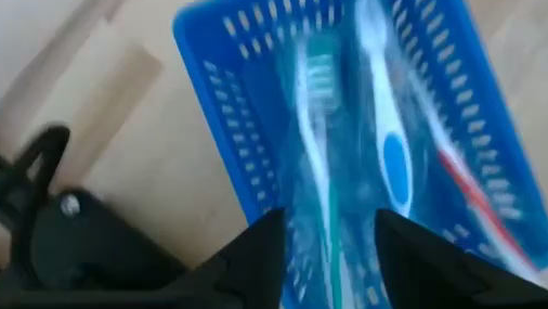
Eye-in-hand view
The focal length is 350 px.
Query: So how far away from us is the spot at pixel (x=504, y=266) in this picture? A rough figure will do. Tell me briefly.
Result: 13 cm from the camera.
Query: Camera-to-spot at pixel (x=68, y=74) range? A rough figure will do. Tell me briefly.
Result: 21 cm.
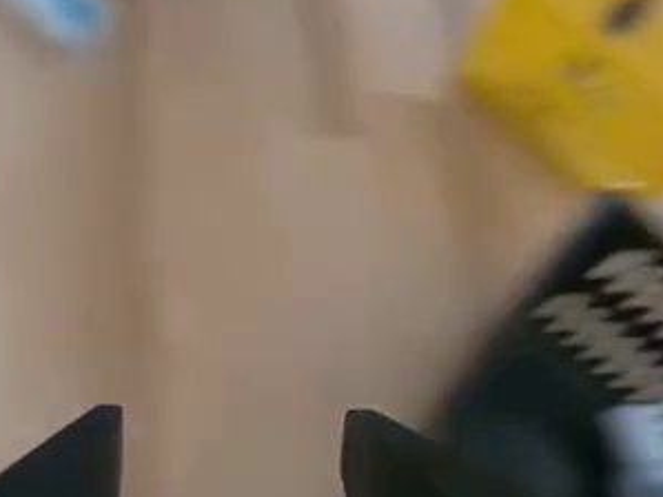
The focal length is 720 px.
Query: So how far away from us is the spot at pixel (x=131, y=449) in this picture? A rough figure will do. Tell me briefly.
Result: 19 cm from the camera.
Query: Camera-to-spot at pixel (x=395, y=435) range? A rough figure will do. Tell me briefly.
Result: 9 cm.
